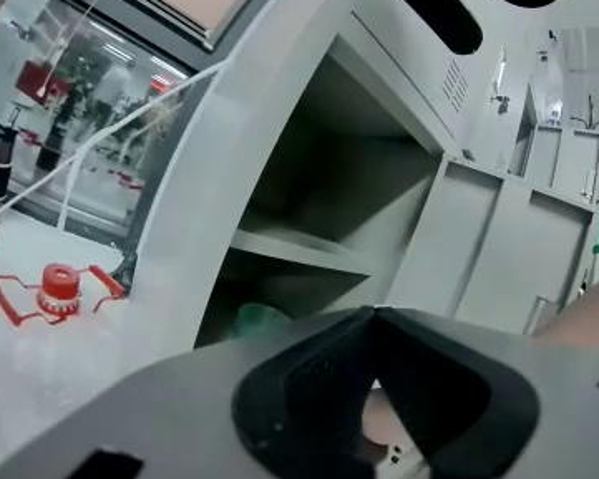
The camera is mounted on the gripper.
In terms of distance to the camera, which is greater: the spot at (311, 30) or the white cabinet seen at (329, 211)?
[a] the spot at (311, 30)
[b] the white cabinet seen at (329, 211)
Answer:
b
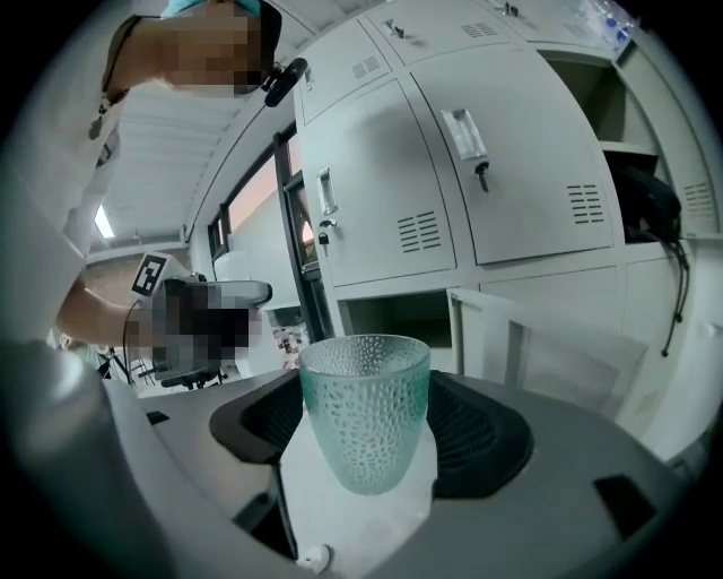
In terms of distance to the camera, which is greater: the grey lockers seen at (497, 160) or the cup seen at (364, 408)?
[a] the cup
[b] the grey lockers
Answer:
b
